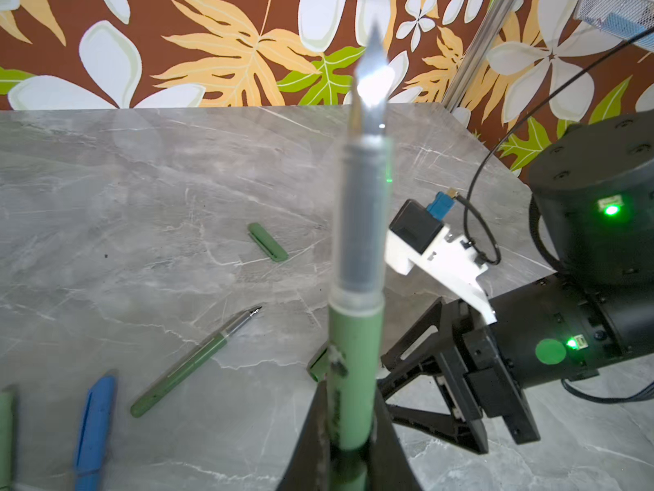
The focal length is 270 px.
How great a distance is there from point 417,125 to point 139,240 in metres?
0.57

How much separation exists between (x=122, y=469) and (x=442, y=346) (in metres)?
0.24

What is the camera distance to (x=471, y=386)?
159 mm

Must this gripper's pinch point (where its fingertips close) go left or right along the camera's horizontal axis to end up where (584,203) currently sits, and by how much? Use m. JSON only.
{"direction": "right", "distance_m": 0.109}

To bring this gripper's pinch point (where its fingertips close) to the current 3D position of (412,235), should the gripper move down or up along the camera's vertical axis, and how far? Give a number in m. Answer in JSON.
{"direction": "up", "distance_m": 0.057}

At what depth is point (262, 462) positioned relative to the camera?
0.747 ft

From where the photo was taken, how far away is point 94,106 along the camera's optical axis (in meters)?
0.41

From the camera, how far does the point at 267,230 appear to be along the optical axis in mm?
357

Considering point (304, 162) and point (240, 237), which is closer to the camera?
point (240, 237)

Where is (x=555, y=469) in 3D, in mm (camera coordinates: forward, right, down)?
(267, 233, 213)

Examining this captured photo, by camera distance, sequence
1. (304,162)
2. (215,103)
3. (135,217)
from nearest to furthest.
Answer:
(135,217) < (304,162) < (215,103)

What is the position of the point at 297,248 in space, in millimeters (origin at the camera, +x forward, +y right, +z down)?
(352, -36, 3)

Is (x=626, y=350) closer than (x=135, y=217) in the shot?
Yes

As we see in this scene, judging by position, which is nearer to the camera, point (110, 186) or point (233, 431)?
point (233, 431)

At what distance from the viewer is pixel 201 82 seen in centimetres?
44.8

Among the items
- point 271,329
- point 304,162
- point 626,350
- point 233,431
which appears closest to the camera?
point 626,350

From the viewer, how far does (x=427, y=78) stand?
25.56 inches

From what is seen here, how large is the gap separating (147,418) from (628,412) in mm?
531

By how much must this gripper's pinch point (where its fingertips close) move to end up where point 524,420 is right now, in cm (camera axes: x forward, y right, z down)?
(5.1, 10.3, 4.1)

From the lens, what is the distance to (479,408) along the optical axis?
0.16 m

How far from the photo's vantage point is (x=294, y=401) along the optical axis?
0.841ft

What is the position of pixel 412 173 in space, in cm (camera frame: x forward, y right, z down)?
(50.2, 16.0, -12.5)

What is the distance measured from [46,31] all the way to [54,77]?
2.00 inches

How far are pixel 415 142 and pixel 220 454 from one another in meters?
0.56

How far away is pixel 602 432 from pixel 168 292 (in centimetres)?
50.2

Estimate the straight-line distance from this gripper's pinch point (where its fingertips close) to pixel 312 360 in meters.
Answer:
0.19

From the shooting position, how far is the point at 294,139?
47.6cm
